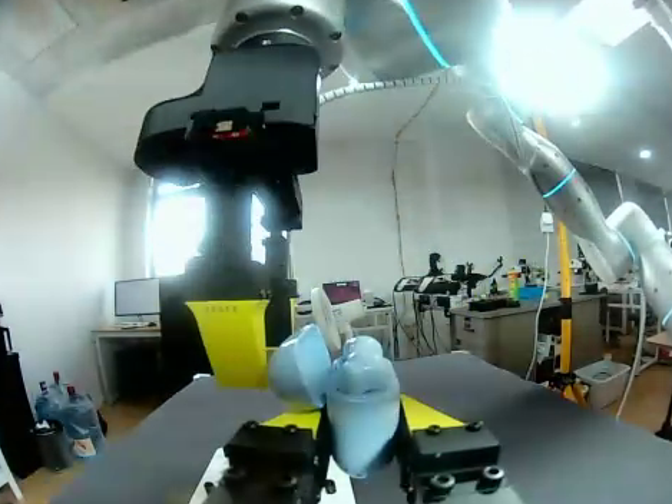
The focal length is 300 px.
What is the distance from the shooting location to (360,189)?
2.981 m

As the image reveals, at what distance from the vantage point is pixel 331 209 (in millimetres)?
2945

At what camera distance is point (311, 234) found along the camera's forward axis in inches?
114.45

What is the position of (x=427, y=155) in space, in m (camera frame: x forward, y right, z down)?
(3.012, 0.955, -1.054)

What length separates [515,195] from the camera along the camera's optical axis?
9.747 ft

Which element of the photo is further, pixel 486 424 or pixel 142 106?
pixel 142 106

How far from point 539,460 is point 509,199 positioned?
3.364 m

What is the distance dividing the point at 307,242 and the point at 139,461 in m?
2.668

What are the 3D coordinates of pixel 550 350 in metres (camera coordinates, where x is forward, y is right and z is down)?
(1.367, 1.254, 0.548)

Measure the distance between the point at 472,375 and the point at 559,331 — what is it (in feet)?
4.809

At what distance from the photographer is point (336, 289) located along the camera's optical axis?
2.377 m

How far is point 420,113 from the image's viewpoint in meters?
2.723

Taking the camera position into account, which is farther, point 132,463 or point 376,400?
point 132,463

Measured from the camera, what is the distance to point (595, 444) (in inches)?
7.09

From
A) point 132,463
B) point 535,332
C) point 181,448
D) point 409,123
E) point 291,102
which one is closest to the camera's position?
point 291,102

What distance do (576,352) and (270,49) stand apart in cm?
218.1

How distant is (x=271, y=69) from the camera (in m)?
0.140
